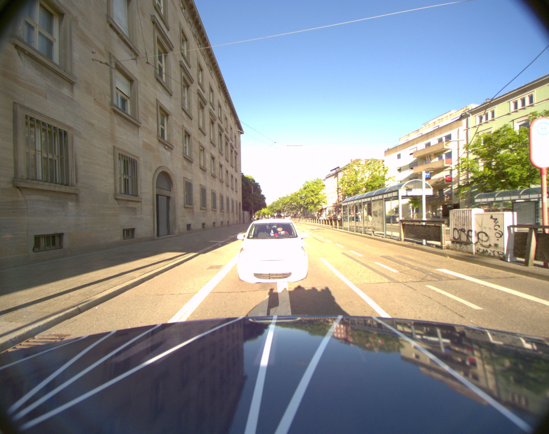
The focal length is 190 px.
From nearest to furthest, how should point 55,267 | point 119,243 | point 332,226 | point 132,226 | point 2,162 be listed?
point 2,162, point 55,267, point 119,243, point 132,226, point 332,226

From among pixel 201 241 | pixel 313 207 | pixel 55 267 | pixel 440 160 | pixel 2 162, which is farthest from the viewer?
pixel 313 207

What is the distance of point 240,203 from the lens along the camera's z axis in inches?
1523

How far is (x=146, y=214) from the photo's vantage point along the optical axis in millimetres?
10999

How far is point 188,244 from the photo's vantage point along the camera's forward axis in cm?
1129

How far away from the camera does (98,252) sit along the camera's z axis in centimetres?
800

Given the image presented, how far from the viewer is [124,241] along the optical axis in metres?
9.67

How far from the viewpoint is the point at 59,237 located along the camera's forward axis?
6.61 metres

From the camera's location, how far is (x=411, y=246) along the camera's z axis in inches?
339

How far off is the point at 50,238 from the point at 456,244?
1358 centimetres

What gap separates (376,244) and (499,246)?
5011mm

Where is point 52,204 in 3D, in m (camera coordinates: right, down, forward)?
(-7.43, -0.50, 6.41)

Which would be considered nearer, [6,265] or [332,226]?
[6,265]

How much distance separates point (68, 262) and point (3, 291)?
2.82 metres

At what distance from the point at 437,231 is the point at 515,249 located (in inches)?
89.6

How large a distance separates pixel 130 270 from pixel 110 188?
4.90 m

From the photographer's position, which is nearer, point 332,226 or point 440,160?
point 332,226

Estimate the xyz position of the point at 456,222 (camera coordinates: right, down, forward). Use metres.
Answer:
(6.16, 0.11, 6.56)

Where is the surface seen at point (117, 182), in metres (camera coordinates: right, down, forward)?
(-7.46, -1.73, 9.11)

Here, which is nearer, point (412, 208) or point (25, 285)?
point (25, 285)

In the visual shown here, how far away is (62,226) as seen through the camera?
22.0ft

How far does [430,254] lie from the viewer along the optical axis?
7017 millimetres

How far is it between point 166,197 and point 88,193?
19.5 ft
